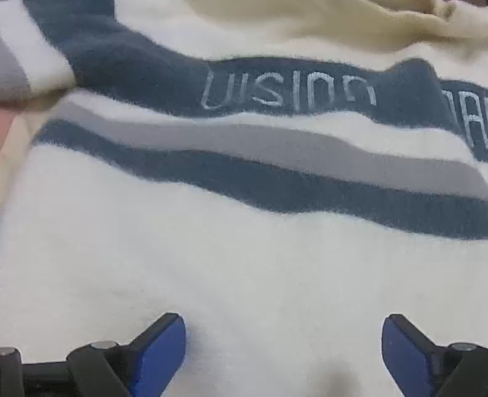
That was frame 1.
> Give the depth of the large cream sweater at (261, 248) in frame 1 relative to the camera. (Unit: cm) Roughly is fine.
24 centimetres
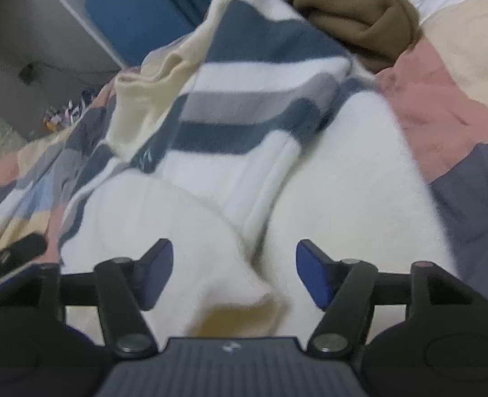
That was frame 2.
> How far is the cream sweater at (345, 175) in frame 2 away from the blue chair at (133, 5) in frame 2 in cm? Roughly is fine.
155 centimetres
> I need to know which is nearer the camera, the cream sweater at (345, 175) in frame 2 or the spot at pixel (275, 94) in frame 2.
The cream sweater at (345, 175) in frame 2
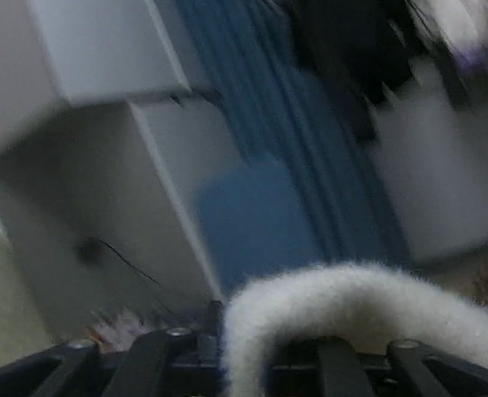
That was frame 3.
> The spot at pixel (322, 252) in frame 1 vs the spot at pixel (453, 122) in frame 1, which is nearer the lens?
The spot at pixel (322, 252) in frame 1
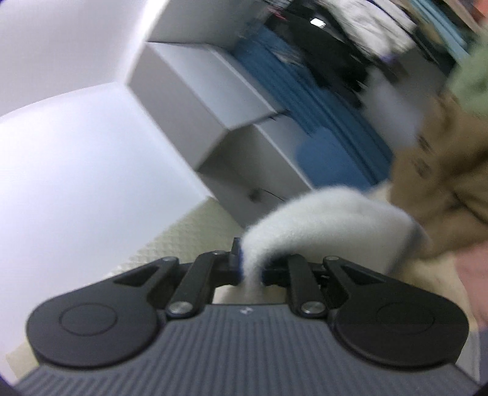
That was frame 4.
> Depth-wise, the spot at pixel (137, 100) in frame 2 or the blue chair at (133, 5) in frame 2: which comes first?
The spot at pixel (137, 100) in frame 2
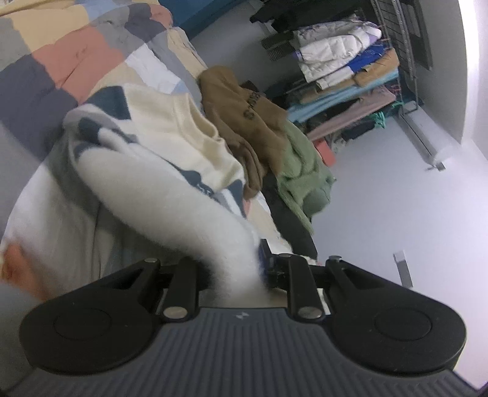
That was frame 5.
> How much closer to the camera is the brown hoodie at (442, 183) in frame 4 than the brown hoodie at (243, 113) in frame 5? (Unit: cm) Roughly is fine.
37 centimetres
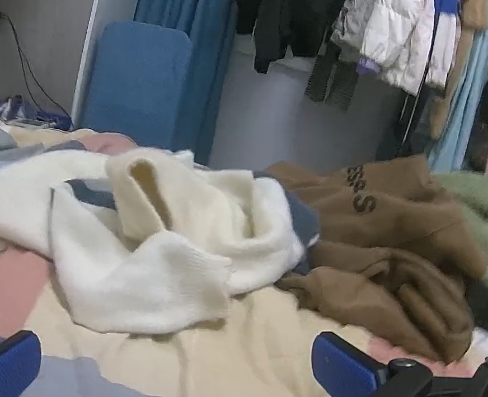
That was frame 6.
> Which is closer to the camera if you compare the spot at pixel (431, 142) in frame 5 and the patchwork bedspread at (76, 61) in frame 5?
The patchwork bedspread at (76, 61) in frame 5
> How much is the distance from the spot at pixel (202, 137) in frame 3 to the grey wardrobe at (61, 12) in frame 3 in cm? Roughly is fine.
91 centimetres
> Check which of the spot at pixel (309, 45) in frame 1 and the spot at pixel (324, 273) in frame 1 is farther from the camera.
The spot at pixel (309, 45) in frame 1
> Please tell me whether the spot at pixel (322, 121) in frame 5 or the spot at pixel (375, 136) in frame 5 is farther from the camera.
The spot at pixel (375, 136) in frame 5
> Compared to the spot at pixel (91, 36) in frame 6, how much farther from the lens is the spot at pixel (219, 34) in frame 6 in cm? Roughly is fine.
92 centimetres
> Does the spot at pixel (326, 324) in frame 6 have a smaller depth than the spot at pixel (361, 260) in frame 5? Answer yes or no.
Yes
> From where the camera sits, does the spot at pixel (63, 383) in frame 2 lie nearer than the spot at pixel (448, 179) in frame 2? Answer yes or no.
Yes
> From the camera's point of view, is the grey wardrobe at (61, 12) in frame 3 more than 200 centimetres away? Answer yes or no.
No
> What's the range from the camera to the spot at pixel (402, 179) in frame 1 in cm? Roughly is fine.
29 centimetres
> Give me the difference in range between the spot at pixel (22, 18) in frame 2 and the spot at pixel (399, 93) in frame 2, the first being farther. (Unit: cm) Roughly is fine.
100 centimetres
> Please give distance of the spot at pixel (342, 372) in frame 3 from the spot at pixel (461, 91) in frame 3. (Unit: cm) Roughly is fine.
201 centimetres
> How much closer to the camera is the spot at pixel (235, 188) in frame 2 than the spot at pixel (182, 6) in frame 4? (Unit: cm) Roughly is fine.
121 centimetres
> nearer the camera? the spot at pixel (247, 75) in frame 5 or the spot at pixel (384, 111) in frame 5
The spot at pixel (384, 111) in frame 5
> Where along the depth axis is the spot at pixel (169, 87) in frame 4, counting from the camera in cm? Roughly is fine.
166 centimetres
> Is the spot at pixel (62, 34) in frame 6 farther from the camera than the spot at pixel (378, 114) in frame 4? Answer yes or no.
No
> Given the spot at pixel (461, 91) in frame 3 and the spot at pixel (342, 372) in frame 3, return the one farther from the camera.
The spot at pixel (461, 91) in frame 3
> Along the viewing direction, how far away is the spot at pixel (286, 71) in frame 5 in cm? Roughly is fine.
231 centimetres
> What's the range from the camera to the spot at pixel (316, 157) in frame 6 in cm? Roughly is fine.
279 centimetres
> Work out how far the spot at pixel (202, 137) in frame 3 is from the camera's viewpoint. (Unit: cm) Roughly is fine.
211 centimetres
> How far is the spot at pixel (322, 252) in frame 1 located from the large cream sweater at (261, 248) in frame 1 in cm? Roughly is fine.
3 centimetres
